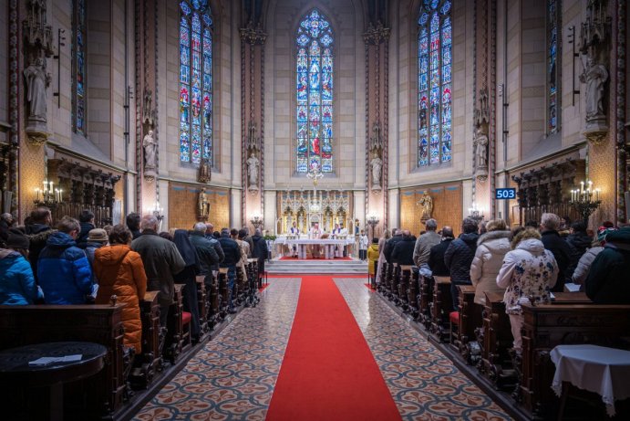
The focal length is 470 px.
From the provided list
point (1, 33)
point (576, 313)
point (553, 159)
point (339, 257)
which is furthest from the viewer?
point (339, 257)

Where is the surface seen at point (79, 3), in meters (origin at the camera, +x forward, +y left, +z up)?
(15.76, 7.88, 6.94)

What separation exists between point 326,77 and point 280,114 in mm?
3214

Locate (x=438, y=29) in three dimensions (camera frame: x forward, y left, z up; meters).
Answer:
(22.22, -5.82, 8.53)

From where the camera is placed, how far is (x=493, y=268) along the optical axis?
17.6 feet

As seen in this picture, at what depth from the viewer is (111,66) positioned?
16.4m

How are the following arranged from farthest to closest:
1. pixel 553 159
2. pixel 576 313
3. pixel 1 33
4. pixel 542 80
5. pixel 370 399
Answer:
pixel 542 80
pixel 553 159
pixel 1 33
pixel 370 399
pixel 576 313

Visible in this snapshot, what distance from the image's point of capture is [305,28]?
81.7 feet

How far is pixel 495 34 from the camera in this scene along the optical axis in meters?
18.2

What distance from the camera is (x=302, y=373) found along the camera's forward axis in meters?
5.71

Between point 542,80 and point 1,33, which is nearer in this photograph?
point 1,33

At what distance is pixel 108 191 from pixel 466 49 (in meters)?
15.6

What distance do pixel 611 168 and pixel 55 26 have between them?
45.9 ft

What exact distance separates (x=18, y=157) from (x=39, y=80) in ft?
5.81

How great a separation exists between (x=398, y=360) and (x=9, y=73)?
9.84 metres

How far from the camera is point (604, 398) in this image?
10.8 feet

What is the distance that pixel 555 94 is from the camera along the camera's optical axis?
15.3 m

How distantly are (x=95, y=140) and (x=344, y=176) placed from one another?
40.1ft

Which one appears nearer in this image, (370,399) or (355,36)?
(370,399)

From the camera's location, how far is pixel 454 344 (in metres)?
6.69

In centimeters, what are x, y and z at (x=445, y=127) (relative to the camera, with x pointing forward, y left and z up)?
(2181, -605, 385)

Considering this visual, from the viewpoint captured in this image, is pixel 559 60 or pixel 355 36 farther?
pixel 355 36

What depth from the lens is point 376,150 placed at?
935 inches
